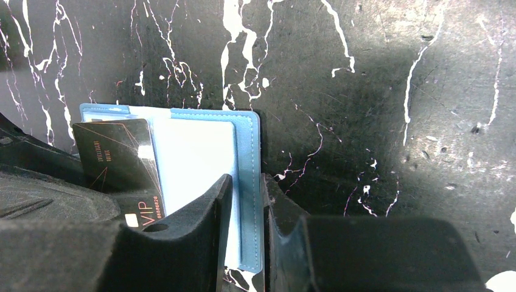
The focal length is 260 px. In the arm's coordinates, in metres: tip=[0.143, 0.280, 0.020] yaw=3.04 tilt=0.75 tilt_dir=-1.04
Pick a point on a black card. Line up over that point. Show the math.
Black card: at (115, 147)
Where the gripper would land: (248, 177)
Gap right in the image ≈ -0.092 m
Gap up in the image ≈ 0.010 m
Image right, in the arm's axes = (cos(yaw), sin(yaw)) = (cos(3.04), sin(3.04)) = (-0.995, 0.101)
Image up, in the arm's axes = (-sin(yaw), cos(yaw)) = (-0.101, -0.995)
Move = gap right × image right + gap up × image up = -0.092 × (-0.995, 0.101) + 0.010 × (-0.101, -0.995) = (0.091, -0.019) m
New position = tip + move = (0.143, 0.280) + (0.091, -0.019) = (0.234, 0.261) m
Distance to move = √(0.091² + (-0.019)²) = 0.093 m
Lined up before the move (within 0.02 m)? 0.093 ≥ 0.02, so no
